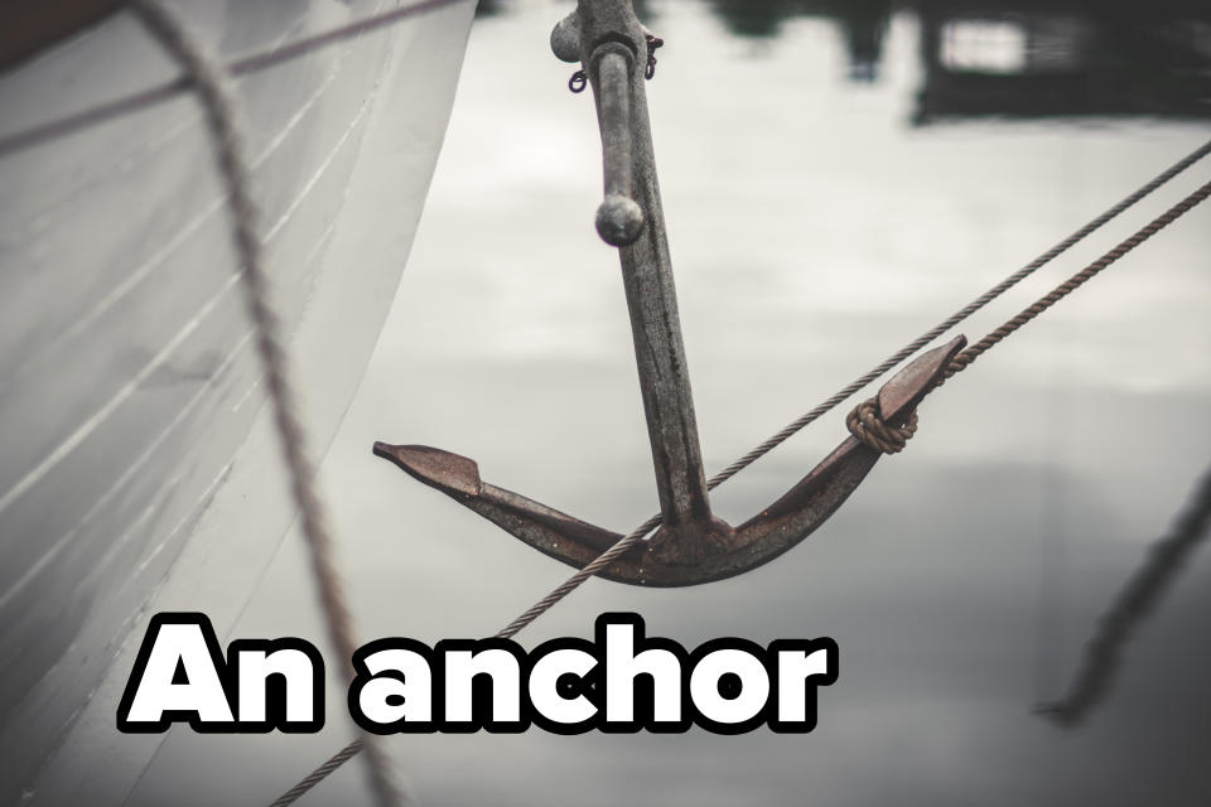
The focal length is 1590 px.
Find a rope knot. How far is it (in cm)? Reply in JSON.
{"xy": [878, 428], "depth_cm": 157.6}
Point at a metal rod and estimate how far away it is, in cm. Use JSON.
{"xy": [646, 266], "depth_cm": 150.9}
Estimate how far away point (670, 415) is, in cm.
153.8
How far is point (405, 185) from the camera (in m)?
1.77
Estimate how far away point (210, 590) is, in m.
1.60
